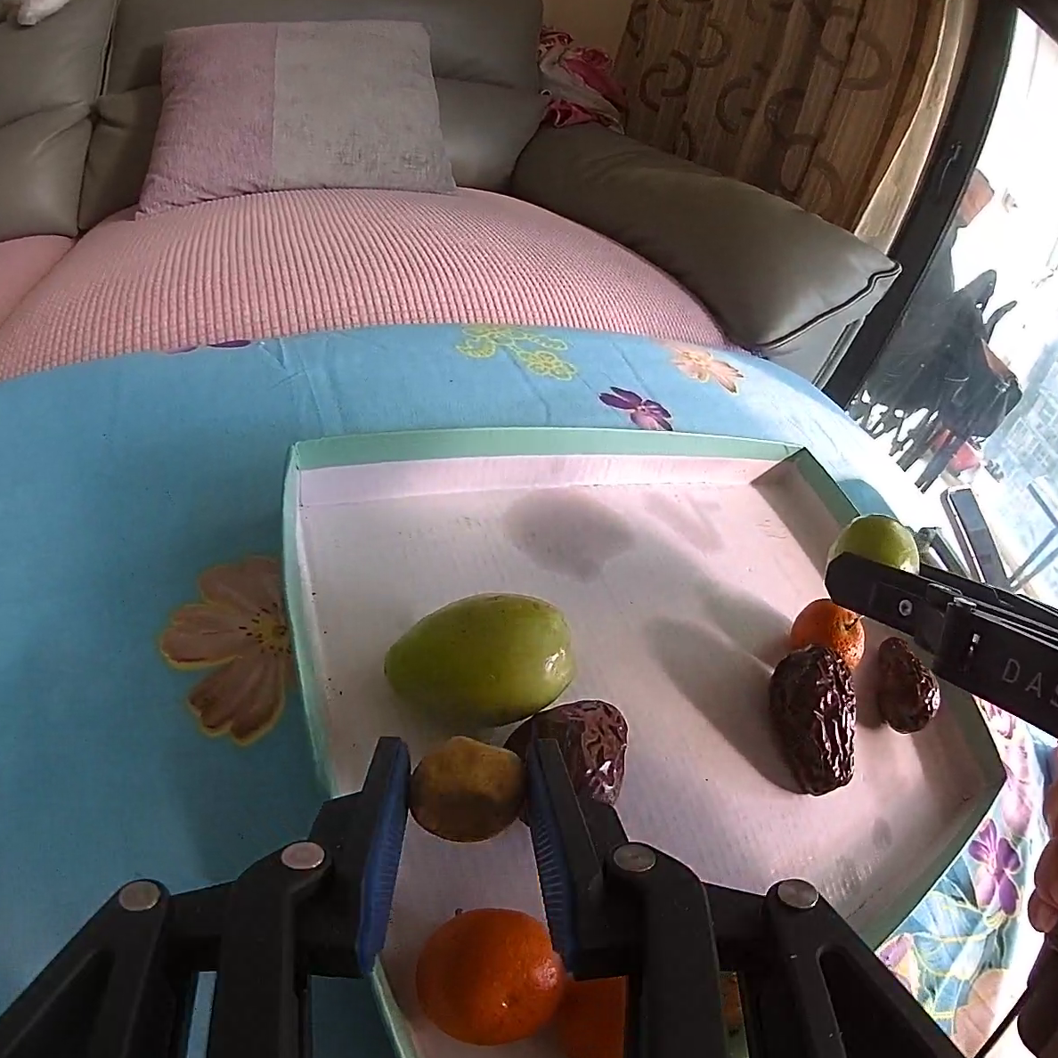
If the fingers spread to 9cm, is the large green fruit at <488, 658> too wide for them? no
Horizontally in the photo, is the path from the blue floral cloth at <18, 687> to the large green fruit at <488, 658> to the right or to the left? right
